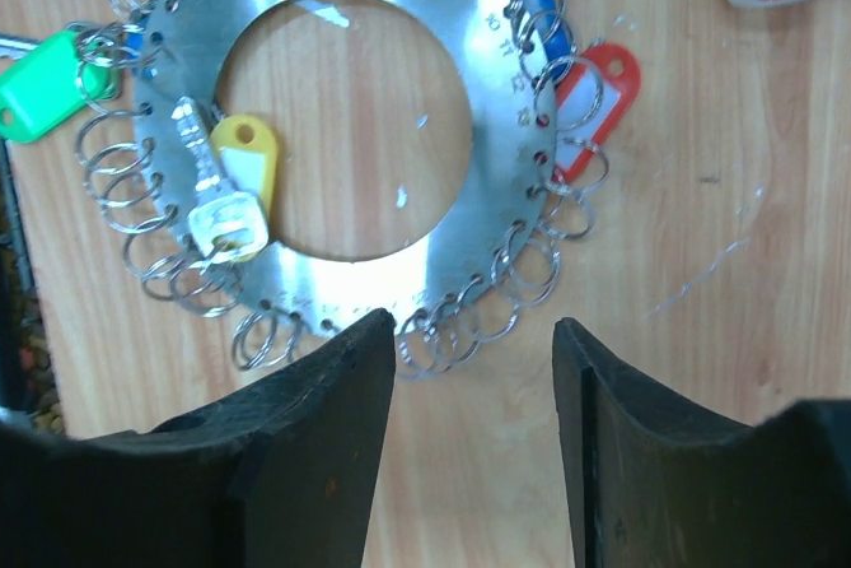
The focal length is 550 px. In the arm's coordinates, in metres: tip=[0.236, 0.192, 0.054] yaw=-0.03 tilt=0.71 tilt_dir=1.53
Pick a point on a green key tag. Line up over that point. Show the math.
Green key tag: pixel (32, 97)
Going straight down, the gripper lands at: (476, 294)
Gap right in the picture ≈ -0.148 m
Gap up in the picture ≈ 0.069 m
Picture right, in the arm's axes = (cos(yaw), sin(yaw)) = (cos(-0.03), sin(-0.03)) = (1.000, -0.030)
Picture up, in the arm's axes = (-sin(yaw), cos(yaw)) = (0.030, 1.000)
Move = gap right · picture right + gap up · picture up = -0.148 · (1.000, -0.030) + 0.069 · (0.030, 1.000) = (-0.146, 0.073) m
New position = tip + move = (0.236, 0.192) + (-0.146, 0.073) = (0.090, 0.265) m
Length of the move = √((-0.146)² + 0.073²) = 0.163 m
Already lined up (within 0.02 m)? 0.163 ≥ 0.02, so no
